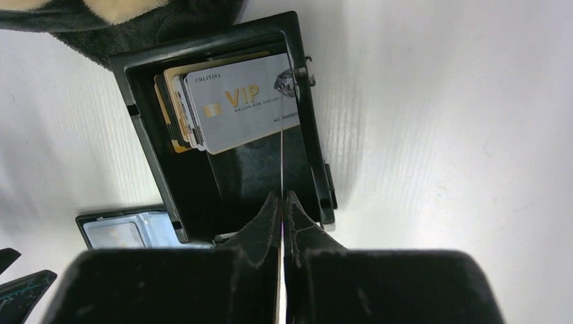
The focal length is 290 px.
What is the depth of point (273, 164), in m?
0.28
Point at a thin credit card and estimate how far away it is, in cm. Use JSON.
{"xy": [235, 90], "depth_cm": 20.7}
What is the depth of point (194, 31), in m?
0.22
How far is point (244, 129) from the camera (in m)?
0.22
